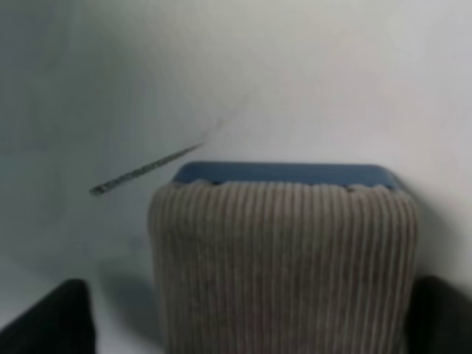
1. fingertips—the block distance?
2.7 centimeters.
